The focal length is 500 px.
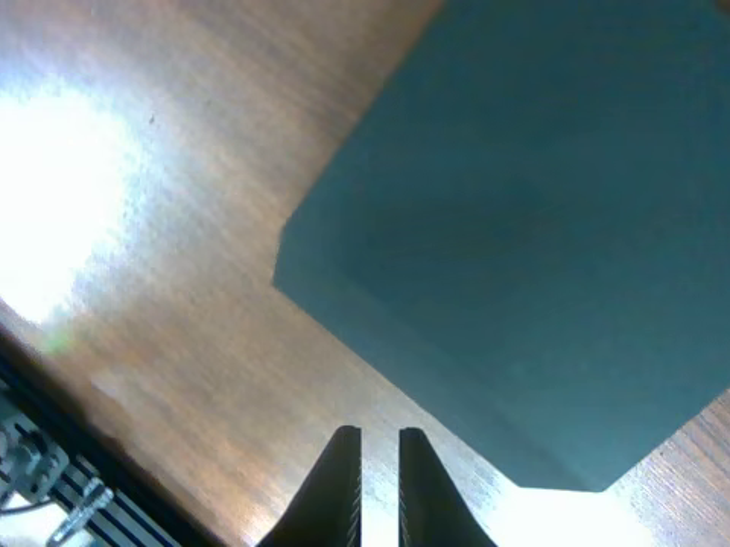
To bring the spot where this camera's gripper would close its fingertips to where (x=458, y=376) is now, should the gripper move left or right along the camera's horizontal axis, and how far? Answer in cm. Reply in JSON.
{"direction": "right", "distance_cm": 4.3}

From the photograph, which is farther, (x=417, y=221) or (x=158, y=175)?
(x=158, y=175)

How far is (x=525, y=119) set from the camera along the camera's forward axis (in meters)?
0.21

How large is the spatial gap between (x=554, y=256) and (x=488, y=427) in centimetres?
10.0

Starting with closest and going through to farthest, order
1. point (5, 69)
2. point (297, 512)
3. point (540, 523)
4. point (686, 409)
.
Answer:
1. point (297, 512)
2. point (686, 409)
3. point (540, 523)
4. point (5, 69)

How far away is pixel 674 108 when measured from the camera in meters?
0.19

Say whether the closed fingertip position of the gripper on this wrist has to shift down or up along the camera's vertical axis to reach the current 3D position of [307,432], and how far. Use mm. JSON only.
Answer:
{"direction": "down", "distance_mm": 82}

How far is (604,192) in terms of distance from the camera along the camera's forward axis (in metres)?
0.20

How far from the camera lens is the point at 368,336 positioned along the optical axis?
266 mm

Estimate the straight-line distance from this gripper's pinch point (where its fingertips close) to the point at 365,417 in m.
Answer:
0.26

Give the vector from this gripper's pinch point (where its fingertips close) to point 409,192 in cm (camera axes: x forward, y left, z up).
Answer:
(12.9, -1.8, 7.1)

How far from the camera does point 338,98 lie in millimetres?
306

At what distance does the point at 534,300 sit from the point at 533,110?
82 mm

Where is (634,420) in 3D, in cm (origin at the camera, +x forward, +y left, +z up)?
(22.0, -12.3, -6.7)

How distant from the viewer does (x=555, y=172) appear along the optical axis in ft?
0.68

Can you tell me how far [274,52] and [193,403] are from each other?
0.26m

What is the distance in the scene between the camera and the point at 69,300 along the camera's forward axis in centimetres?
38.8

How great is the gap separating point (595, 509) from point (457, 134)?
26.9cm

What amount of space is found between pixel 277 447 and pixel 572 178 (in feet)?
0.93

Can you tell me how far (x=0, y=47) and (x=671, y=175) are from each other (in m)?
0.43

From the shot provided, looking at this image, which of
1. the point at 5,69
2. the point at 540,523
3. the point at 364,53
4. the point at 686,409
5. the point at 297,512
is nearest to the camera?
the point at 297,512

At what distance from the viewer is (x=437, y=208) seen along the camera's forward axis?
0.22m

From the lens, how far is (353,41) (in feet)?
0.97

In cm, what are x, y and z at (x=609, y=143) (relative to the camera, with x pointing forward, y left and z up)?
(20.0, -10.1, 5.4)

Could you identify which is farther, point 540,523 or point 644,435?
point 540,523

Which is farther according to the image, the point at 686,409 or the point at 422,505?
the point at 686,409

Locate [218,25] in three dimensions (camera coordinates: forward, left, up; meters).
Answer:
(0.314, 0.093, 0.158)
